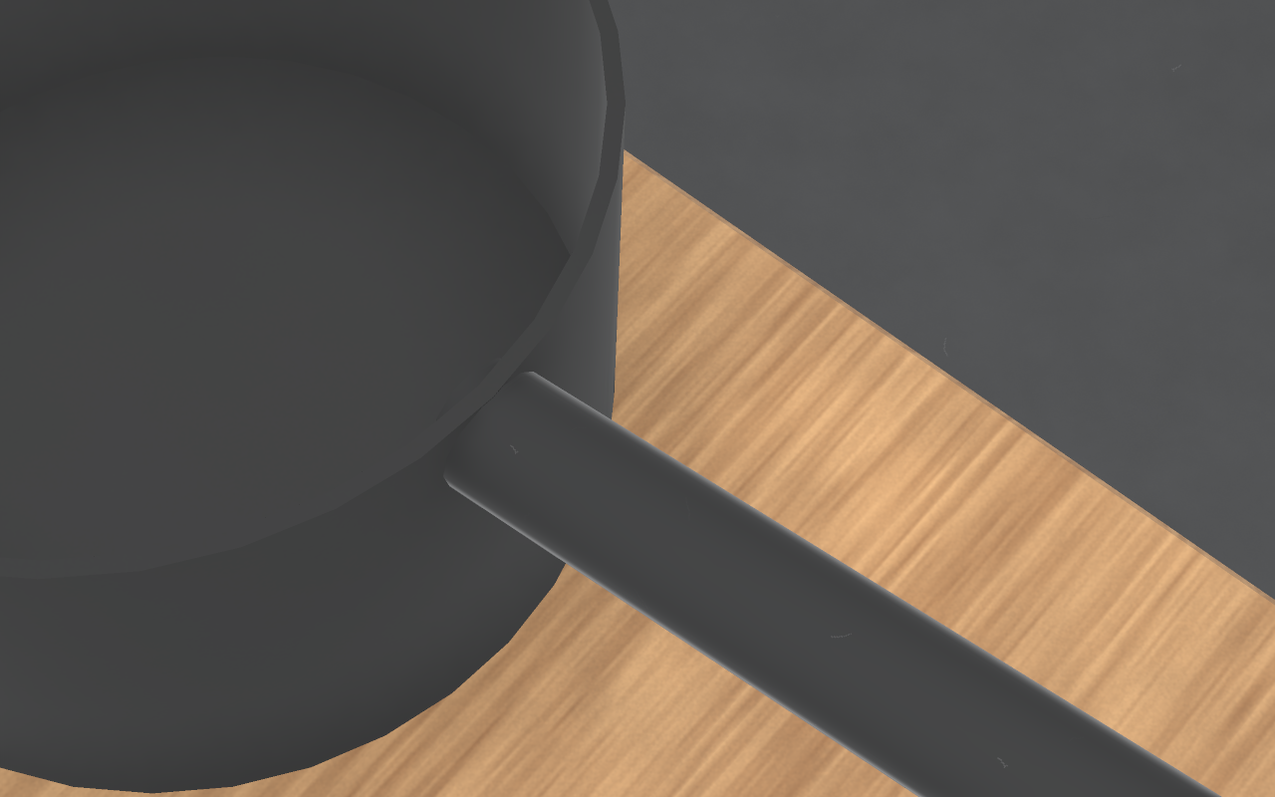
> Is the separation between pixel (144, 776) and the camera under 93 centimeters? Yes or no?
Yes.
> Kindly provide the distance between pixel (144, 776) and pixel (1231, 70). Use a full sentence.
The Euclidean distance from pixel (144, 776) to pixel (1231, 70) measures 109 centimeters.
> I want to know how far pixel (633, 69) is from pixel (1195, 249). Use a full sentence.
Pixel (633, 69) and pixel (1195, 249) are 33 centimeters apart.
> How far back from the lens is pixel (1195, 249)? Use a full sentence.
Pixel (1195, 249) sits 134 centimeters from the camera.
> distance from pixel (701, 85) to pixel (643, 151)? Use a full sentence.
The distance separating pixel (701, 85) and pixel (643, 151) is roughly 6 centimeters.
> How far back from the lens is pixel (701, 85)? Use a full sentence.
The depth of pixel (701, 85) is 139 centimeters.
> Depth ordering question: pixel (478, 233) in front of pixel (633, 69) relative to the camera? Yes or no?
Yes.
